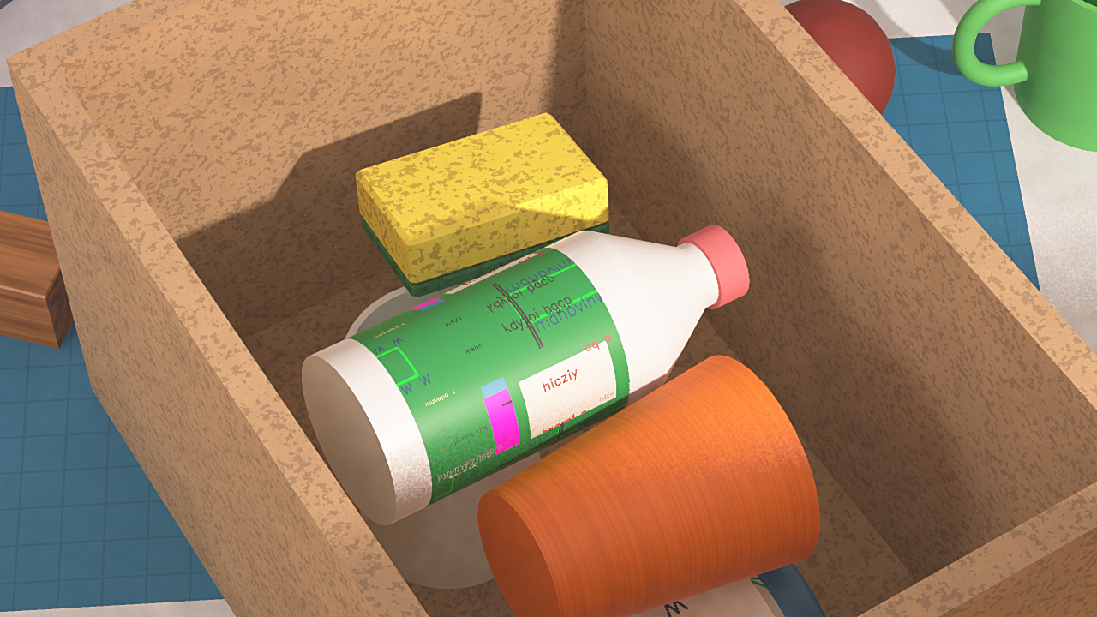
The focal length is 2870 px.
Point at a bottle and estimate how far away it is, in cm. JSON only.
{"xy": [510, 363], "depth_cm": 103.2}
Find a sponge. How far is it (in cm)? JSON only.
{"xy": [480, 202], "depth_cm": 113.2}
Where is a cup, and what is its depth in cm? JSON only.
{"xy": [656, 502], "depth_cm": 102.1}
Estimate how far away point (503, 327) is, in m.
1.036
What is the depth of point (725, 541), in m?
1.031
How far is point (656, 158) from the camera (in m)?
1.230
